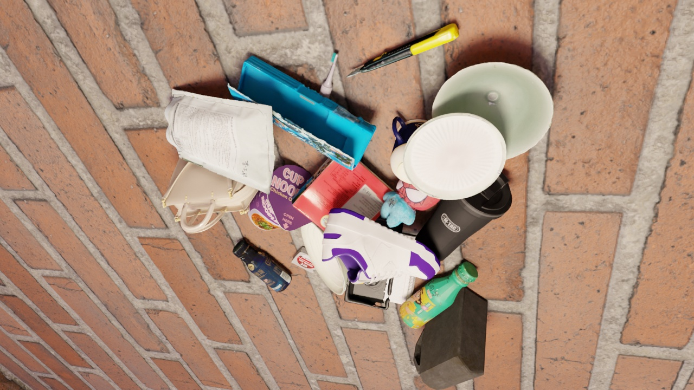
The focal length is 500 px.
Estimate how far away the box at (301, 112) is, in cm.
83.0
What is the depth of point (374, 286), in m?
0.981
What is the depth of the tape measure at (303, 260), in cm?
116.8
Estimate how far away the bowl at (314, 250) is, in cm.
106.2
